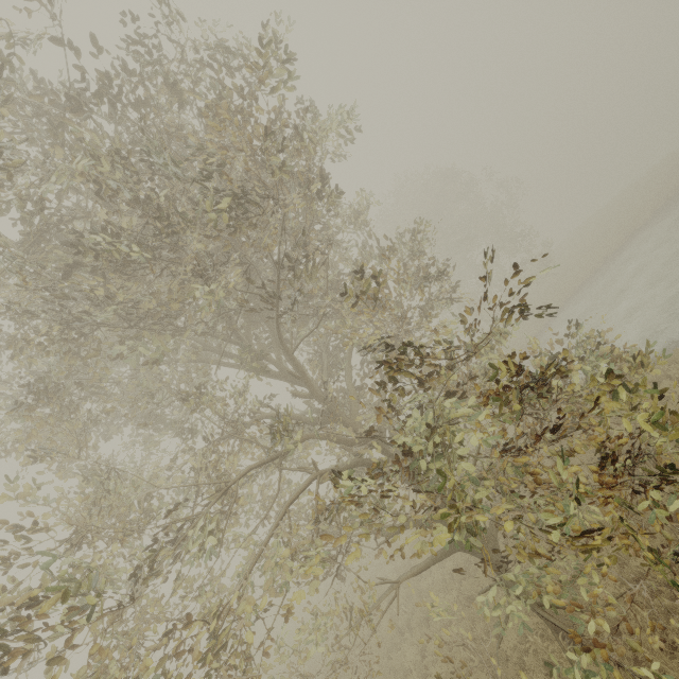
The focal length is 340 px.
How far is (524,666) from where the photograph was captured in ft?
23.3

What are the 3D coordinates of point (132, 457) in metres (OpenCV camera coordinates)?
(-5.37, 3.06, 8.79)

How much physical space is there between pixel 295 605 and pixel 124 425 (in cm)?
1982

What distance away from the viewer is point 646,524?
7578 mm

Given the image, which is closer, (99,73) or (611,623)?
(99,73)

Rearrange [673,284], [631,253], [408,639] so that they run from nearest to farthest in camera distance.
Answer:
[408,639], [673,284], [631,253]

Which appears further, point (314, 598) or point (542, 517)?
point (314, 598)

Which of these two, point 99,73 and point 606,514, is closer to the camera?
point 606,514

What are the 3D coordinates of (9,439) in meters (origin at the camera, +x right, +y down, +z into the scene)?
(-7.85, 2.38, 8.06)

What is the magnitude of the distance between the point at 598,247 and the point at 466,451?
31.6 meters

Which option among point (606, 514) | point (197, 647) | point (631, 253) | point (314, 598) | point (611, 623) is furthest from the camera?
point (631, 253)

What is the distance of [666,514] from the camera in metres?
3.25

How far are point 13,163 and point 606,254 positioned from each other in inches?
1267

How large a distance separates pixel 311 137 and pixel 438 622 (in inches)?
517

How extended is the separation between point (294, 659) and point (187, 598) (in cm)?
1499

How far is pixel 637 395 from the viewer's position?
10.5 ft

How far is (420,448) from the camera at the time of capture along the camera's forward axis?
14.6 feet

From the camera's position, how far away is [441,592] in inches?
433

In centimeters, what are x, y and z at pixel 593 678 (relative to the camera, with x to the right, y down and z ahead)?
(306, 408, 408)

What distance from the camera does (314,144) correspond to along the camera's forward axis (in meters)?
5.88

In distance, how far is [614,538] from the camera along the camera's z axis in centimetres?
348
